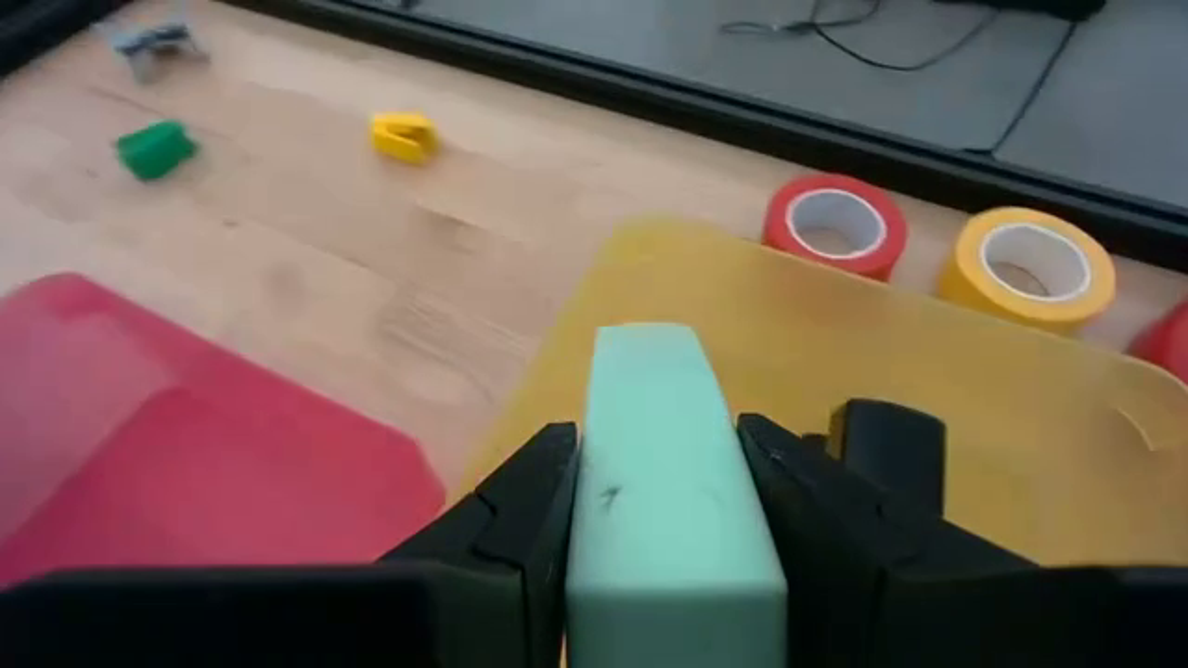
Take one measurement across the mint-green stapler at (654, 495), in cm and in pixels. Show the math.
Real size: about 2.6 cm
Endpoints: (576, 495), (756, 495)
Size in pixels = 756 - 576 = 180 px
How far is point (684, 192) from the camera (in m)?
0.32
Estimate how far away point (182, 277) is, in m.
0.31
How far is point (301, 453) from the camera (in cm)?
24.3
